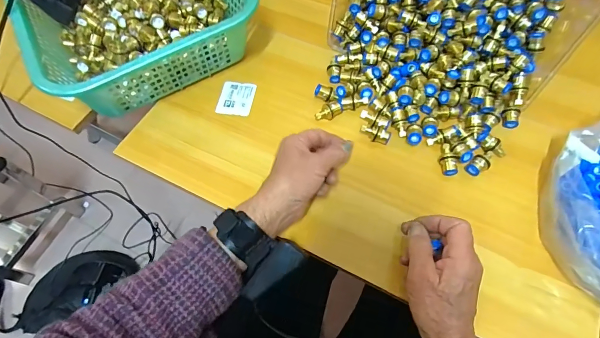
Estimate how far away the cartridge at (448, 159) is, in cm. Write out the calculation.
Endpoints: (449, 143), (446, 176)
Physical size ≈ 4.1 cm
Size in the image = √((449 - 446)² + (176 - 143)²) = 33 px
Focal length ≈ 350 px
Distance = focal length · physical size / size in the image = 350 · 4.1 / 33 = 43.5 cm
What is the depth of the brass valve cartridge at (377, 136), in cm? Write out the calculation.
Endpoints: (360, 130), (390, 137)
Physical size ≈ 4.1 cm
Size in the image = √((390 - 360)² + (137 - 130)²) = 31 px
Distance = focal length · physical size / size in the image = 350 · 4.1 / 31 = 46.3 cm
